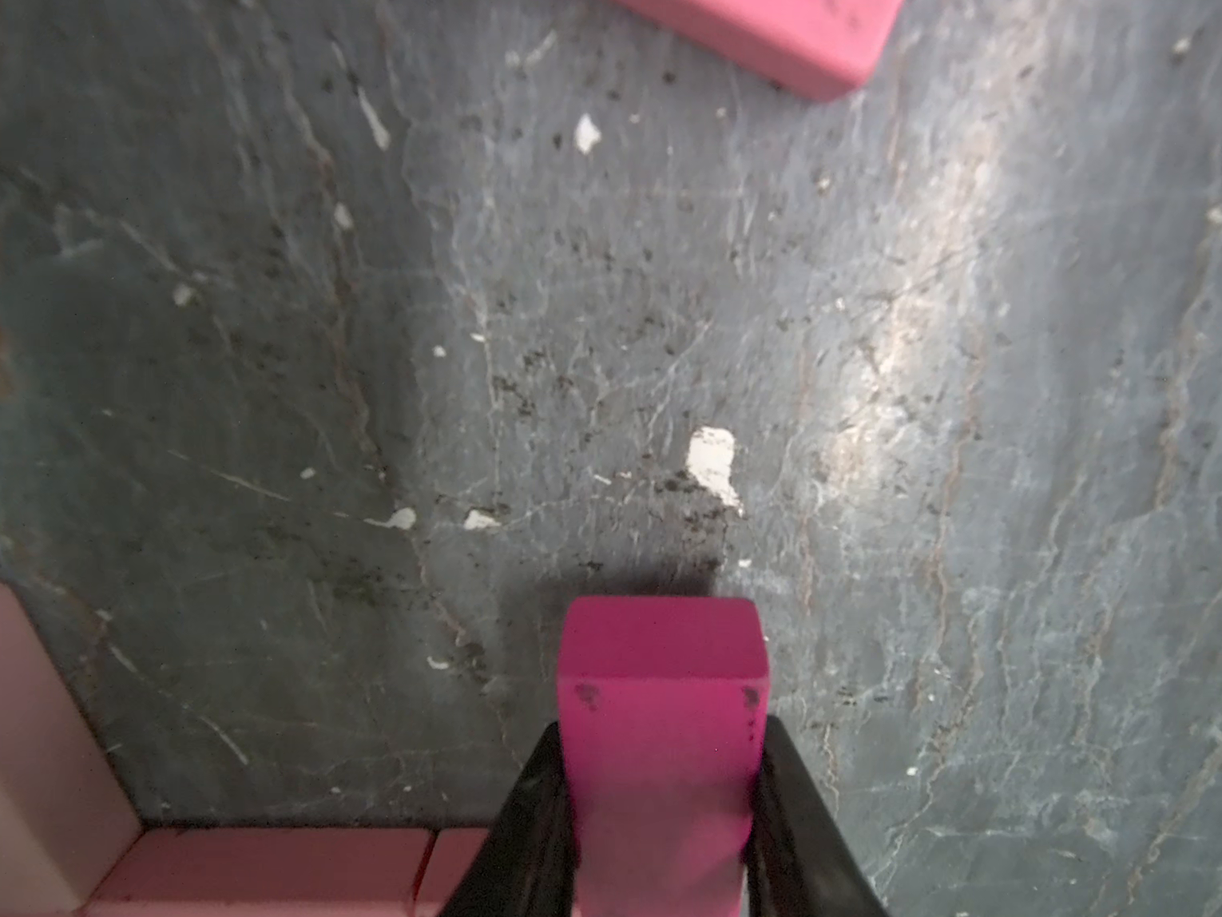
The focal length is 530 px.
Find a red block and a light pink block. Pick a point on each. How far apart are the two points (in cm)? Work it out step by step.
Red block: pixel (455, 847), depth: about 11.1 cm
Light pink block: pixel (205, 891), depth: about 10.2 cm
Offset across the image: about 4.5 cm
Depth offset = 11.1 - 10.2 = 0.9 cm
Distance = sqrt(offset across the image^2 + depth offset^2) = sqrt(4.5^2 + 0.9^2) = 4.6 cm
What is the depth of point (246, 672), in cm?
9.8
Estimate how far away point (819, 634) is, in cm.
9.6
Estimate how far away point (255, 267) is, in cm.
7.1
